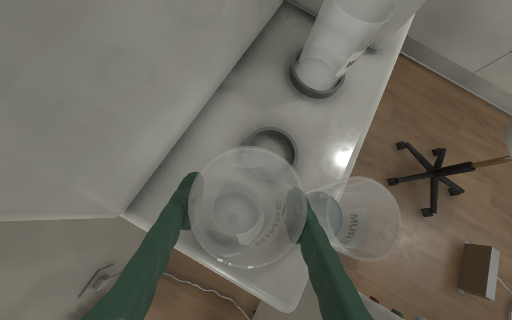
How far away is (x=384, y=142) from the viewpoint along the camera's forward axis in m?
1.270

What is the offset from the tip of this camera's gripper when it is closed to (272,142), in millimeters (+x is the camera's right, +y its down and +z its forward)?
(39, -64, 173)

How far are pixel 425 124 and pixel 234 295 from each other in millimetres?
1605

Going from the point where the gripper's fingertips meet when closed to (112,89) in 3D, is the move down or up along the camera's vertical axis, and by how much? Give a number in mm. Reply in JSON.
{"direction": "up", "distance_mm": 89}

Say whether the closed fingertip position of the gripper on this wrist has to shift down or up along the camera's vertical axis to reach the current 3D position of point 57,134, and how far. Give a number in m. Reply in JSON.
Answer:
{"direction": "up", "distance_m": 0.051}

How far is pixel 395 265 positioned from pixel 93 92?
1.420 meters

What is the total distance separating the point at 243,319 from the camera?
2.978ft

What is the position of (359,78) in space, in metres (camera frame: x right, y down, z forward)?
(0.217, -0.171, 0.413)

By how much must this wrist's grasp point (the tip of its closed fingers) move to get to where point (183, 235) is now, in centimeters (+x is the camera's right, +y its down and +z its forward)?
(-9.6, 7.7, 11.5)

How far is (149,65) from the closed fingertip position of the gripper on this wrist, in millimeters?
147

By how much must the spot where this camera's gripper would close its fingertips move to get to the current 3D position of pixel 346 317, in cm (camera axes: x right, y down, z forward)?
(4.5, 2.8, -9.7)

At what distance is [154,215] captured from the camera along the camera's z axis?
29.0cm

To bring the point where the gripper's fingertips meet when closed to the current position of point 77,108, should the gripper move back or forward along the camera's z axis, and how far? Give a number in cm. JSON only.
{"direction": "back", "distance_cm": 3.5}

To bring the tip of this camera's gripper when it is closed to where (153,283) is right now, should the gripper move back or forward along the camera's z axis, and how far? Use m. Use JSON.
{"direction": "back", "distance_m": 0.091}

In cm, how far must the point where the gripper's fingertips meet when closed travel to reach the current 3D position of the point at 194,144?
18.8

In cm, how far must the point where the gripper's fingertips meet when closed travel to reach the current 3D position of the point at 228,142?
17.8

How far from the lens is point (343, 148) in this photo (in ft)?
1.191

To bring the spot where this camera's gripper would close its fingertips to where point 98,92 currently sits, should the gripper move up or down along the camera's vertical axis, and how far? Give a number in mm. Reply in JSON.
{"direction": "up", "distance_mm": 84}

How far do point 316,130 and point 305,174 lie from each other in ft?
0.289

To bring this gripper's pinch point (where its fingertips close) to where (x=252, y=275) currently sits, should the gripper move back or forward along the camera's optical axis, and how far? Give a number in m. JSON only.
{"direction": "forward", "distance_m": 0.113}
